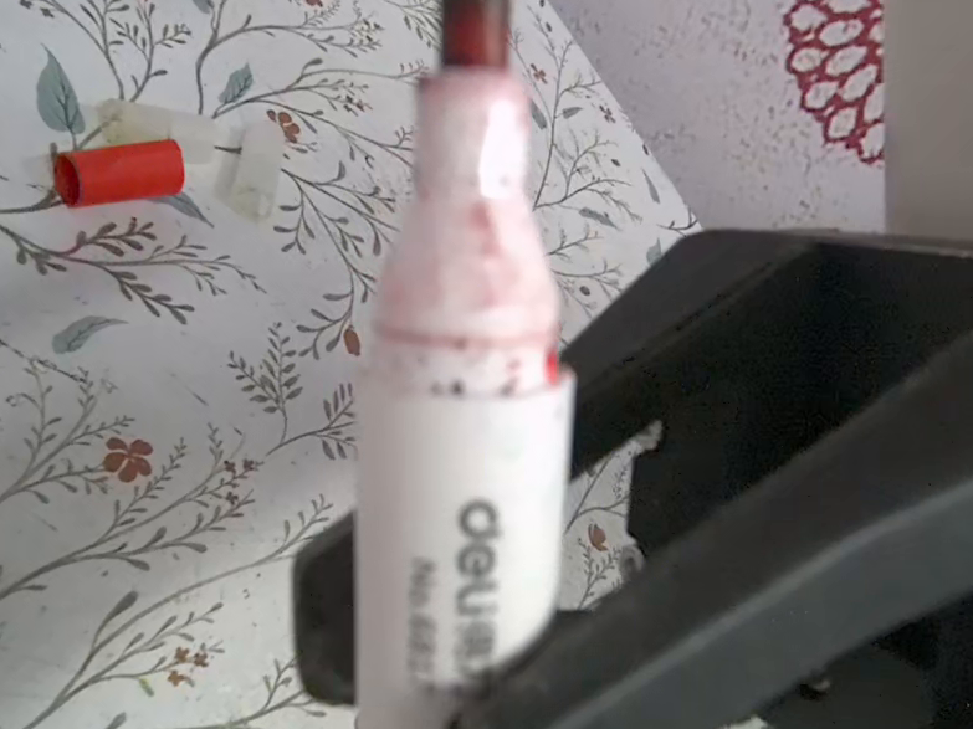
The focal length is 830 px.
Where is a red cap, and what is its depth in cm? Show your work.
Location: (119, 174)
Edges: (55, 181), (185, 167)
Span in the image = sqrt((185 - 55)^2 + (181 - 167)^2) = 131 px
Physical span: about 3.9 cm
Distance from the camera = focal length * physical span / span in the image = 830 * 3.9 / 131 = 24.7 cm
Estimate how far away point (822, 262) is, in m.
0.112
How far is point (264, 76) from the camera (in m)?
0.346
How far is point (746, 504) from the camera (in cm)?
6.9
